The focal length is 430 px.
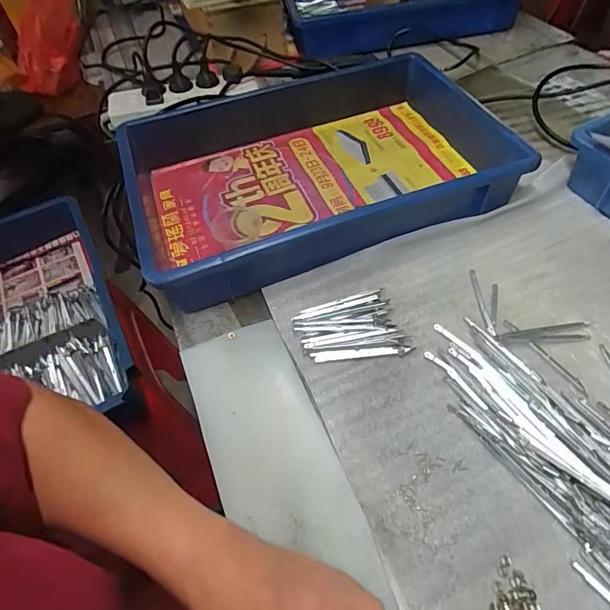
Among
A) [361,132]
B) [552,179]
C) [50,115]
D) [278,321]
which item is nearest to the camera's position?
[278,321]

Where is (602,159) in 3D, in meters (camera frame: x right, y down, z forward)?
(0.320, -0.157, 0.436)

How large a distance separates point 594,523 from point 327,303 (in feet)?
0.93

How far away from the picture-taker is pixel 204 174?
566mm

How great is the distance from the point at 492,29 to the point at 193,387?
0.78m

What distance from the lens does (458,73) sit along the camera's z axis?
0.66 metres

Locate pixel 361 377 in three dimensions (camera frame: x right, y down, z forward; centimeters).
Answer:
(5.2, 6.6, 39.1)

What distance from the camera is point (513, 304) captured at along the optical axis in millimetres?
424

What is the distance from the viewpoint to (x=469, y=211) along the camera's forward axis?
0.47m

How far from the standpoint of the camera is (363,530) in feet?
1.03

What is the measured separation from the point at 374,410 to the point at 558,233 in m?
0.30

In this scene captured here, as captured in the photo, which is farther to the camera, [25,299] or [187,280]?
[25,299]

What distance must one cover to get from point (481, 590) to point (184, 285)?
1.084ft

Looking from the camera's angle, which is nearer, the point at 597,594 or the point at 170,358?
the point at 597,594

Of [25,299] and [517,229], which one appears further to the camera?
[25,299]

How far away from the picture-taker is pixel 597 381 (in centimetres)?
36.5

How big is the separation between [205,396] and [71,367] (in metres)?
0.23

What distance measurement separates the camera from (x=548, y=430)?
0.34m

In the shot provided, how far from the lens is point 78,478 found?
28.9 centimetres

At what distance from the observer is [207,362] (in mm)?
402

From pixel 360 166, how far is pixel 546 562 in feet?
1.51

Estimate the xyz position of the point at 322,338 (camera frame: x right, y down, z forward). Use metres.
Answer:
(0.018, 0.032, 0.415)

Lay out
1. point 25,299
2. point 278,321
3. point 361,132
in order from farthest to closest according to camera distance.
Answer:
point 25,299, point 361,132, point 278,321
